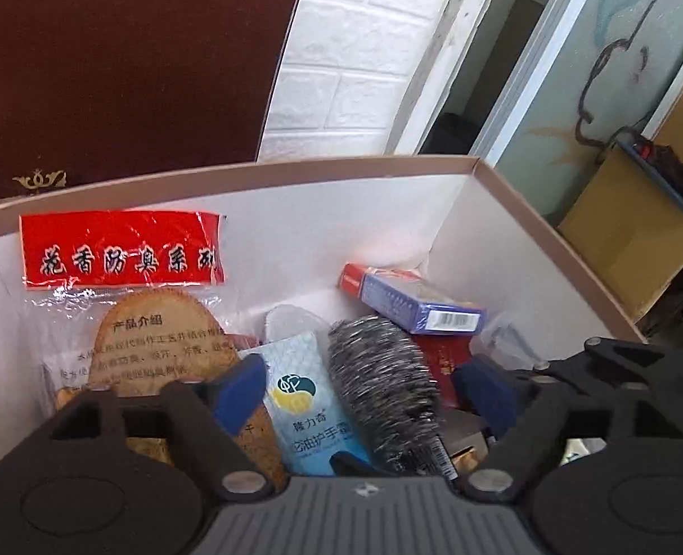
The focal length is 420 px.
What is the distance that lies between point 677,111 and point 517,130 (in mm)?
718

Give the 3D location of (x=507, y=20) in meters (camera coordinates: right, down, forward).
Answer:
(0.733, -1.154, 1.514)

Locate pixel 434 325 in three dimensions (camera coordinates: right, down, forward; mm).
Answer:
(53, 28, 234)

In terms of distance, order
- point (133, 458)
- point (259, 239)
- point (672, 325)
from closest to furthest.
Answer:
point (133, 458)
point (259, 239)
point (672, 325)

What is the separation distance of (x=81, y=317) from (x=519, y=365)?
248 mm

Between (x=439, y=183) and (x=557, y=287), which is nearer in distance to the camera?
(x=557, y=287)

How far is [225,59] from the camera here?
0.908ft

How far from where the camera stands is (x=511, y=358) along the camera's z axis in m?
0.25

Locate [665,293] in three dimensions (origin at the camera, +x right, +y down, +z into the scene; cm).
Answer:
(134.2, 8.5, 135.5)

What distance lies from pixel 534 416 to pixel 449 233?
0.24 m

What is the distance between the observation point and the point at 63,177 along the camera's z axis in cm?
27.3

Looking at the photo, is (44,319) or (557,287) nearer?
(44,319)

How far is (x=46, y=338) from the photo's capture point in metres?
0.15

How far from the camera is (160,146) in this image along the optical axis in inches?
11.98

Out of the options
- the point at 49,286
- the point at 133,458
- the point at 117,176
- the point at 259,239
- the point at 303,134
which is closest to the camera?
the point at 133,458

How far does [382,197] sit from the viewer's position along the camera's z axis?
0.834 ft

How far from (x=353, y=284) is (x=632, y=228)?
0.82m

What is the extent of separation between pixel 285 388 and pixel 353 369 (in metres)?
0.03

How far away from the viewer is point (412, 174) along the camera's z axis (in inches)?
9.92

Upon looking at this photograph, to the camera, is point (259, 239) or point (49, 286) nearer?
point (49, 286)

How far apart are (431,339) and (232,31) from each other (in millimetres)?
258

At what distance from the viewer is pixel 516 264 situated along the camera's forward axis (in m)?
0.27

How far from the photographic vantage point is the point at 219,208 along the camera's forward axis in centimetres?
19.3
